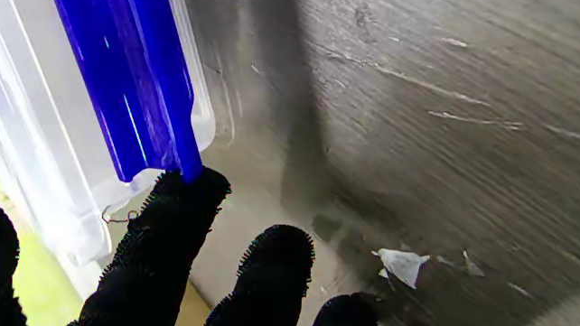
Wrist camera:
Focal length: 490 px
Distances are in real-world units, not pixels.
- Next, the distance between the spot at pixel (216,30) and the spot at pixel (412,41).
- Approximately 6.7 cm.
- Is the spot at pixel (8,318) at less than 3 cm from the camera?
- No.
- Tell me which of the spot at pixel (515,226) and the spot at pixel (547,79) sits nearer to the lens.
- The spot at pixel (547,79).
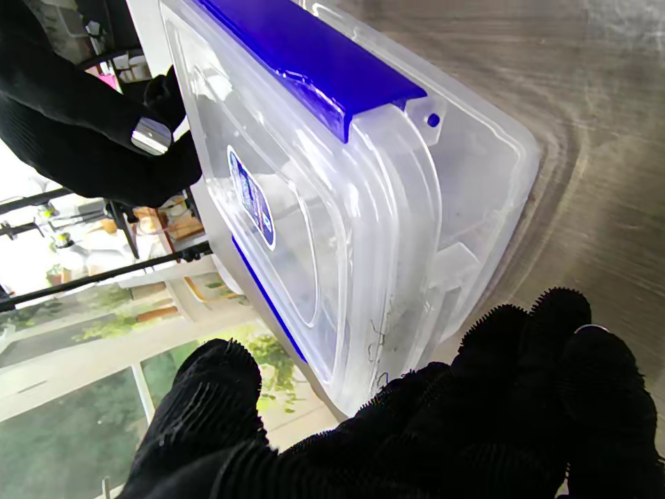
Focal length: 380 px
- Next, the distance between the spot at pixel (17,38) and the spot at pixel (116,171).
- Approximately 7.0 cm.
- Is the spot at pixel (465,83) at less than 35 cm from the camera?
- Yes.
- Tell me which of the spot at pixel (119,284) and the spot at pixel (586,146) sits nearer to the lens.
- The spot at pixel (586,146).
